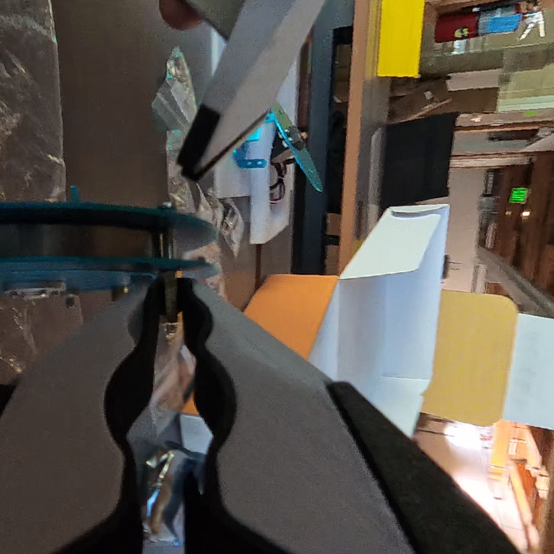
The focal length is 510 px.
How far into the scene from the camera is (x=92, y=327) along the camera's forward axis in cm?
10.5

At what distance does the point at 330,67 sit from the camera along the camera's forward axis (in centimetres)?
138.2

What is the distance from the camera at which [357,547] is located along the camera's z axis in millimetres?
66

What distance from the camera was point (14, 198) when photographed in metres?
0.224

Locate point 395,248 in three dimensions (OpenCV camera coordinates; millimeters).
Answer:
(142, -28, 717)

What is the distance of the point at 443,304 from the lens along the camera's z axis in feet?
4.621

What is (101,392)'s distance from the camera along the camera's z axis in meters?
0.086

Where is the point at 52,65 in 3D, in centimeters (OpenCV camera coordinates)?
(-11.3, -10.2, 24.9)

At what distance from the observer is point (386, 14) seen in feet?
5.003

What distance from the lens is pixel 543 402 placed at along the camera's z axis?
4.411 feet

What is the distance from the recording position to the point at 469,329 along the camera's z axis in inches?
54.08

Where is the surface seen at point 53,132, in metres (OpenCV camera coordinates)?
(-0.115, -0.071, 0.251)
